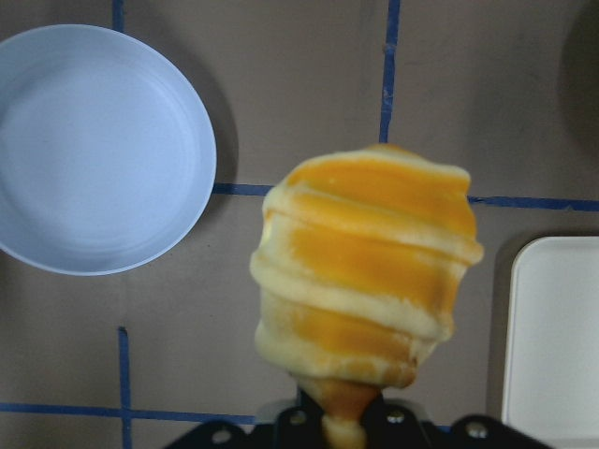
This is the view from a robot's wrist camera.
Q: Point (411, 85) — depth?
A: roughly 39.1 cm
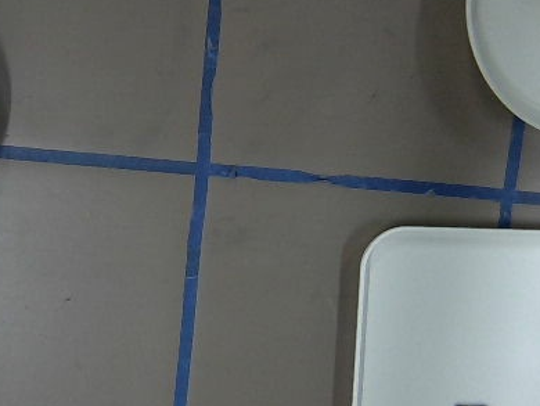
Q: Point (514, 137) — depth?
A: roughly 51.2 cm
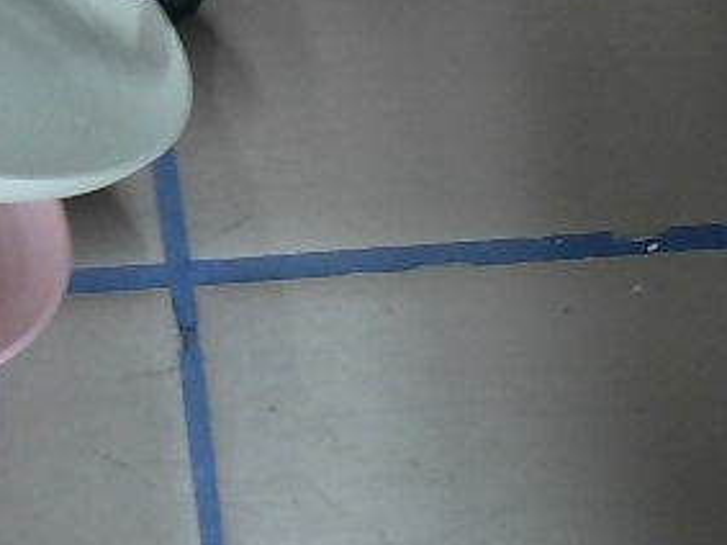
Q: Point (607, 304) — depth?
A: roughly 48.4 cm
